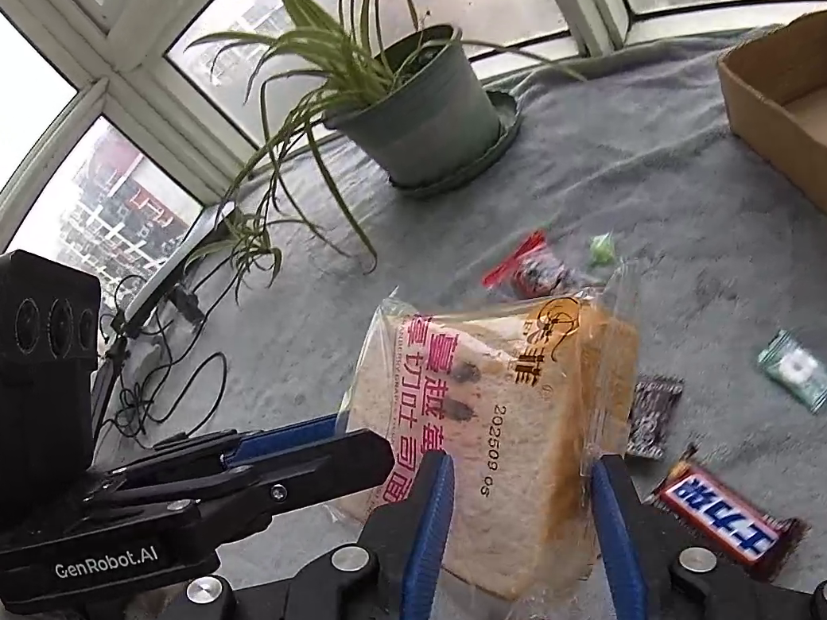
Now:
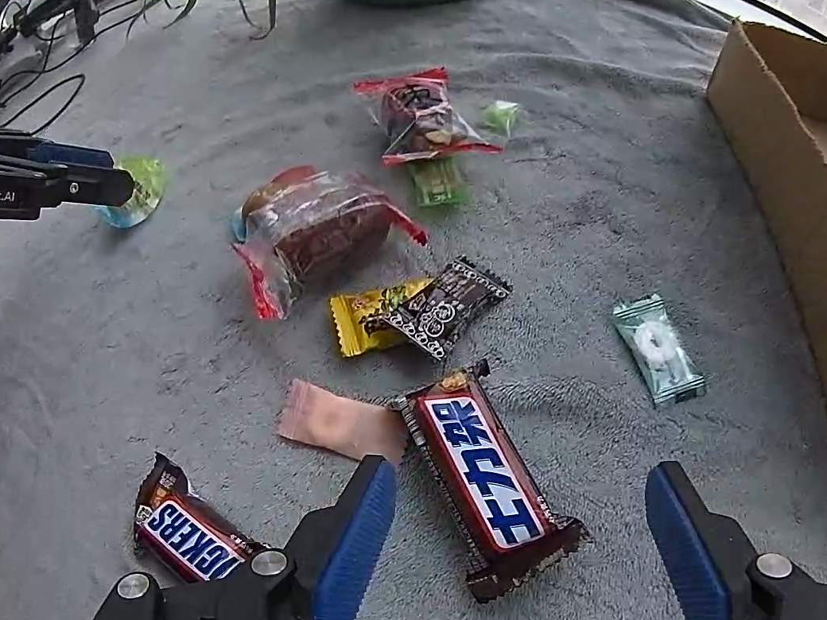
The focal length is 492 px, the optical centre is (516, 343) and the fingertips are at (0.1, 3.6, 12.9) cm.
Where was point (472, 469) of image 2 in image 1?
[715, 519]
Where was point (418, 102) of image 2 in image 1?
[541, 276]
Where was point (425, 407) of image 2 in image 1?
[668, 495]
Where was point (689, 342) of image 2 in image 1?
[820, 352]
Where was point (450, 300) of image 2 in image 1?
[648, 413]
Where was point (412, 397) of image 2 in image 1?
[656, 492]
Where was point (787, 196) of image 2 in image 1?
out of view
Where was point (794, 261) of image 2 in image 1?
out of view
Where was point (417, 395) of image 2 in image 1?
[659, 489]
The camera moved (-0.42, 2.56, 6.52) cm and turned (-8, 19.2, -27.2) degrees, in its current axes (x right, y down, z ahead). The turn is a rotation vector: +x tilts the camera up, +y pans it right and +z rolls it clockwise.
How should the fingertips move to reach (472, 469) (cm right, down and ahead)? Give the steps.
Same point in image 1: (715, 519)
Lens distortion: too large to triangulate
Estimated depth: about 14.6 cm
Right of the camera = (x - centre x) * depth / focal length = (472 - 516) * 14.6 / 492 = -1.3 cm
Down from the camera = (y - centre y) * depth / focal length = (469 - 343) * 14.6 / 492 = 3.7 cm
Offset = (right, down, depth) - fingertips = (-1.3, 3.7, 14.6) - (0.1, 3.6, 12.9) = (-1.4, 0.1, 1.7) cm
Between the fingers? no
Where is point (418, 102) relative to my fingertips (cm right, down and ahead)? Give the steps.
Same point in image 1: (541, 276)
Lens distortion: too large to triangulate
Estimated depth: about 20.8 cm
Right of the camera: about -4.6 cm
Down from the camera: about -11.3 cm
Offset = (right, down, depth) - fingertips = (-4.6, -11.3, 20.8) - (0.1, 3.6, 12.9) = (-4.7, -14.9, 7.9) cm
Between the fingers? no
